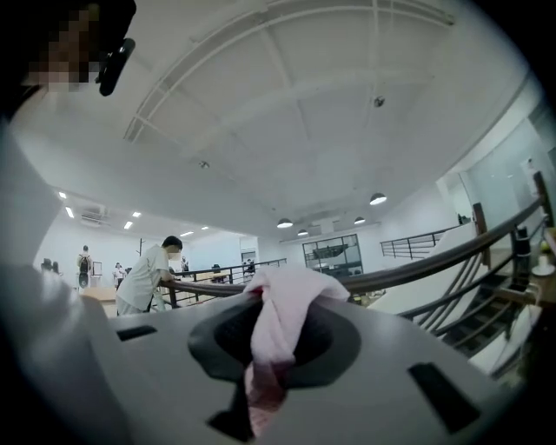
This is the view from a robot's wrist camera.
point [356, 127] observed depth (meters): 2.3
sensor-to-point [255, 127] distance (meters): 2.3
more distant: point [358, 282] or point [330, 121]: point [330, 121]
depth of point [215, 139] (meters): 2.3
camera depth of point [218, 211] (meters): 3.5
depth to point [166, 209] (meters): 2.3
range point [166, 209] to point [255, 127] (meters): 2.5
